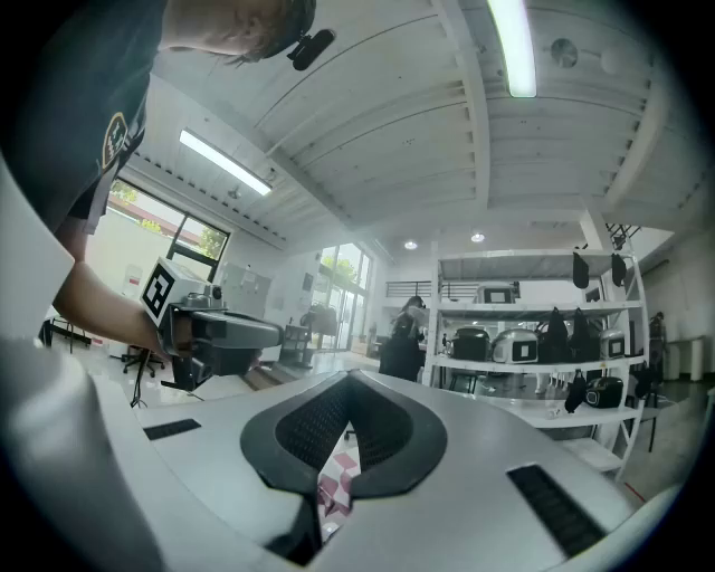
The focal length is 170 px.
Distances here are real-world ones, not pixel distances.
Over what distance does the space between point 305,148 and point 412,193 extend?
1.39 meters

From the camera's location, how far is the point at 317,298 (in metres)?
4.83

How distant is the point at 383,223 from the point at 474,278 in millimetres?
1487

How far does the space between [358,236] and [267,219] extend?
5.999 ft

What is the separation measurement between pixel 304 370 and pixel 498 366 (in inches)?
121.81

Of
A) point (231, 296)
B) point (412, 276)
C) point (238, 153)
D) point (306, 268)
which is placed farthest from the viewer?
point (412, 276)

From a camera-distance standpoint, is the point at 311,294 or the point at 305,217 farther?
the point at 311,294

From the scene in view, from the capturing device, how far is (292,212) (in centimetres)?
267.3

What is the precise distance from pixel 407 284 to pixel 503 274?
5.08 meters

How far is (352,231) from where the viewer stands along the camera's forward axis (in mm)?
2731

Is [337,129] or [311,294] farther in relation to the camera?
[311,294]

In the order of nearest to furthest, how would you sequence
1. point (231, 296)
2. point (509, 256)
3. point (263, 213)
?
point (509, 256) < point (231, 296) < point (263, 213)

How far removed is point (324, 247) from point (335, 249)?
7.654 feet

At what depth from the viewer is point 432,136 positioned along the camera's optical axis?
118.7 cm

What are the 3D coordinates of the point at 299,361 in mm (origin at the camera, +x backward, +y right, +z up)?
(-3564, -1281, -1712)

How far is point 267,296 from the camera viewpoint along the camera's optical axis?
3.08 m

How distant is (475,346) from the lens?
111.4cm

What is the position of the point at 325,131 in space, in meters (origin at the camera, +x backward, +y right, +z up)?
(-1.297, -0.299, 1.521)

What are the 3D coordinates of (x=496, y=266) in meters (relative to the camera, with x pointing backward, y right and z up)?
(-1.248, 1.251, 0.178)

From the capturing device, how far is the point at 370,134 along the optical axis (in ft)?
4.23

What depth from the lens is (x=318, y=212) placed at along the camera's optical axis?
2614 millimetres

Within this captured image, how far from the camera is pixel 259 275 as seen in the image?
2888mm

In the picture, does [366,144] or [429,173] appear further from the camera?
[429,173]
